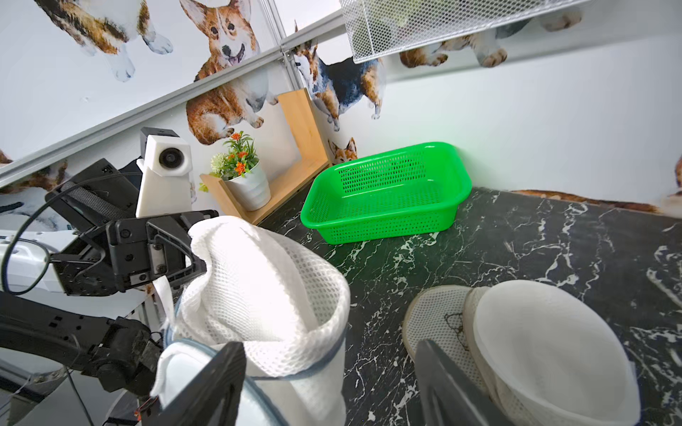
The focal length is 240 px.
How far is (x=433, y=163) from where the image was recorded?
2.115 feet

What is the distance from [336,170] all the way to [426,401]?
67.0cm

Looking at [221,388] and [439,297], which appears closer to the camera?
[221,388]

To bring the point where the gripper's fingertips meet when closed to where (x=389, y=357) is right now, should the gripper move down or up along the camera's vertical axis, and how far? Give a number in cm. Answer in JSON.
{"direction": "down", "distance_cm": 15.8}

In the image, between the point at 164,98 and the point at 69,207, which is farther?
the point at 164,98

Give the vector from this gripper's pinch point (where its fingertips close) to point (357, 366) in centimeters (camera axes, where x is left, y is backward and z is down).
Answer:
(-4.2, -28.6, 17.3)

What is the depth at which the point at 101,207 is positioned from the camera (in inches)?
11.80

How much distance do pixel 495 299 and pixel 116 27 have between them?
3.052 feet

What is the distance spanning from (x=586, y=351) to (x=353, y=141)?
0.737 meters

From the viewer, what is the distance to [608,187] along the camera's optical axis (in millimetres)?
454

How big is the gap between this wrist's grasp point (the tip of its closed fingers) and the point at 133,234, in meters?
0.237

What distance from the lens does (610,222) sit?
0.419 metres

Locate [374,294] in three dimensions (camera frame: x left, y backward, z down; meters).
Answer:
(-0.086, -0.467, 0.144)

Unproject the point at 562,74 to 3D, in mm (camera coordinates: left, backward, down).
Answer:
(-403, -414, -230)

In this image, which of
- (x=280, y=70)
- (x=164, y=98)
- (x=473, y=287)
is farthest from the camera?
(x=280, y=70)

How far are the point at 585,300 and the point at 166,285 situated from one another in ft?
1.802

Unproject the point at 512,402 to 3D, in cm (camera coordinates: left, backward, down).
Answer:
(-21.8, -28.5, 20.8)

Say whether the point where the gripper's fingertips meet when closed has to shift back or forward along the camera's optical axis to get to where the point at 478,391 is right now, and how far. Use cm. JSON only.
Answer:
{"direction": "back", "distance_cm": 2.9}

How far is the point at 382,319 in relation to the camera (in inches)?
16.79

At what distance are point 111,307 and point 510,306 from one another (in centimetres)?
93.0

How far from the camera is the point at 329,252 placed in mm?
602

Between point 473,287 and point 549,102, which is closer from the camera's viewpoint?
point 473,287

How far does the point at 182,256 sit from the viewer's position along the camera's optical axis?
9.41 inches

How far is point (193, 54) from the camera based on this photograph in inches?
26.09

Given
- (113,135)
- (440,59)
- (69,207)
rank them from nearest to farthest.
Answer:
1. (69,207)
2. (440,59)
3. (113,135)

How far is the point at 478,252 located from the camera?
46.1 centimetres

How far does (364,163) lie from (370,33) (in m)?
0.308
